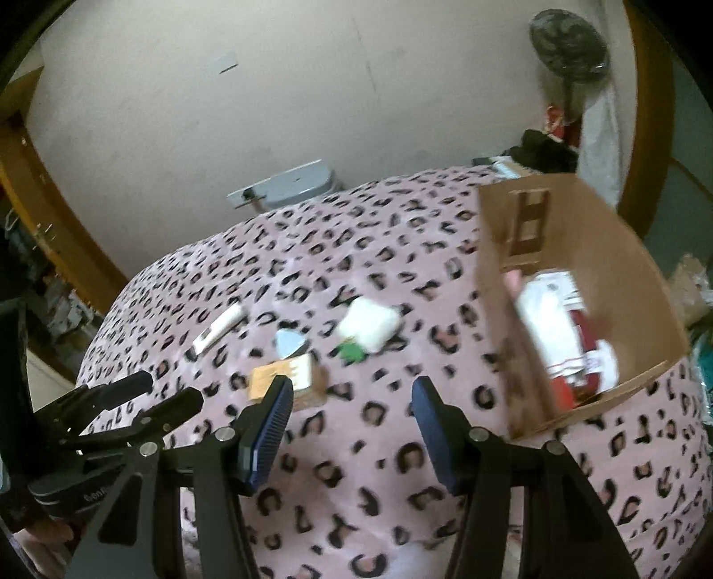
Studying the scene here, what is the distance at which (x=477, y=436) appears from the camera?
0.249 feet

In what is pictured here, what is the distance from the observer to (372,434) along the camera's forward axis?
10.81 inches

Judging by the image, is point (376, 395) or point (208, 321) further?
point (208, 321)

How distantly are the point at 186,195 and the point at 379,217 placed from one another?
1.203 meters

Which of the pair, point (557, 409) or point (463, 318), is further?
point (463, 318)

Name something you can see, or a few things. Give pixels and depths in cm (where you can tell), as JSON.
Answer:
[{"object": "fan", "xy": [571, 45]}, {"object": "cardboard box", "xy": [579, 312], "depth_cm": 23.0}, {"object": "grey bin", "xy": [290, 185], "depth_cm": 97.3}]

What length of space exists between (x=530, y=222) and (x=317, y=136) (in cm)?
106.8

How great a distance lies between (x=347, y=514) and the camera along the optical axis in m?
0.227

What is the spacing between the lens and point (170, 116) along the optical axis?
32.40 inches

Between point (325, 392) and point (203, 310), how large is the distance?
1.017ft

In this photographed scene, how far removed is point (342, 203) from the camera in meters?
0.583

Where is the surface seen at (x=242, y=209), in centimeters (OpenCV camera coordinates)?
(-56.2, -51.4, 128.1)

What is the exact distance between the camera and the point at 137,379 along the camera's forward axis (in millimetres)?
171

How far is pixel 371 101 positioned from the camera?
0.910 metres

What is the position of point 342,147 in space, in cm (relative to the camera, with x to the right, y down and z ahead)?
(-3.6, -71.8, 107.4)

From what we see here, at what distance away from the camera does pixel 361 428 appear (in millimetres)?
282

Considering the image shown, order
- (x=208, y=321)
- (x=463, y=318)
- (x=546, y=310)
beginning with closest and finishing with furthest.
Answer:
(x=546, y=310), (x=463, y=318), (x=208, y=321)

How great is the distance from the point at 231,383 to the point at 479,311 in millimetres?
354
